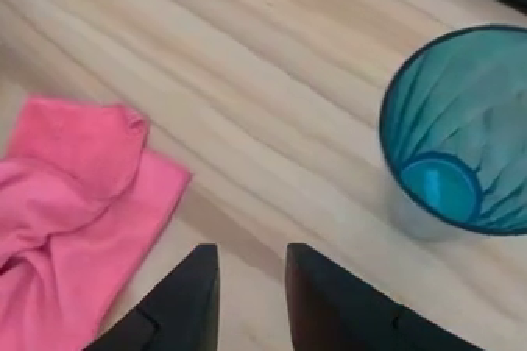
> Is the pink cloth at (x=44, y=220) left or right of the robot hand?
From what I can see, left.
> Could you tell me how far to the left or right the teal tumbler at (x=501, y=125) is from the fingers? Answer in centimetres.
That's 15.3 cm right.
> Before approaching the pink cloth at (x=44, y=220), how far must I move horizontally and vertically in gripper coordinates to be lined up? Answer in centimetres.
It's 14.3 cm left and 11.7 cm down in the gripper's frame.
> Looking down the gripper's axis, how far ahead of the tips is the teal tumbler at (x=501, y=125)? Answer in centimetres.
The teal tumbler at (x=501, y=125): 18.0 cm.
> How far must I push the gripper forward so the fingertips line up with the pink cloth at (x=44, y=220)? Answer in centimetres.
Around 26.7 cm forward.
